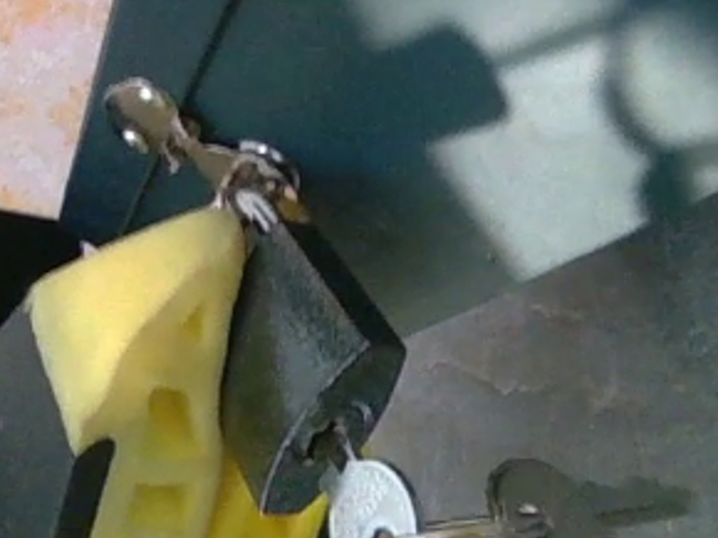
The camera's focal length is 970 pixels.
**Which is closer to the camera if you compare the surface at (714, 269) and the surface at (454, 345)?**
the surface at (714, 269)

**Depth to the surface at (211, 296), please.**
13 centimeters

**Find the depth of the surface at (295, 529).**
15 centimeters

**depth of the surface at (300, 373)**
13 centimeters

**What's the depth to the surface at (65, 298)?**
14 centimeters

